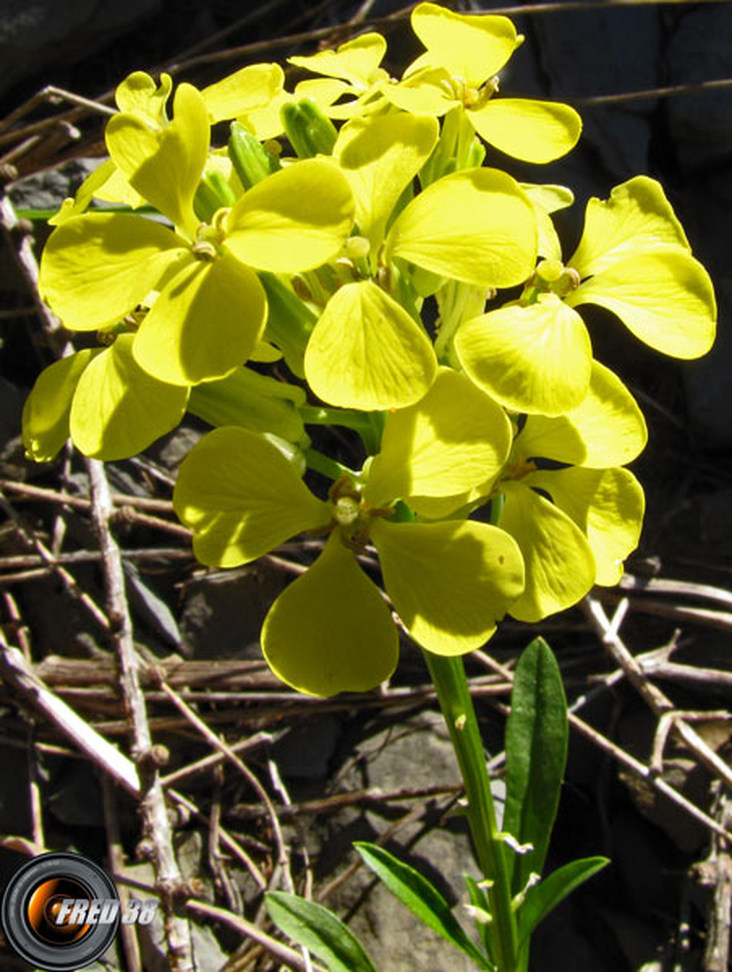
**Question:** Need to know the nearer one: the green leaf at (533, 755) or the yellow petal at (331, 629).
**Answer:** the yellow petal

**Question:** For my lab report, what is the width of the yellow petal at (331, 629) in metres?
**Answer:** ~0.008 meters

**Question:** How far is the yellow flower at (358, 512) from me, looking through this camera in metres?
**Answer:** ~0.085 meters

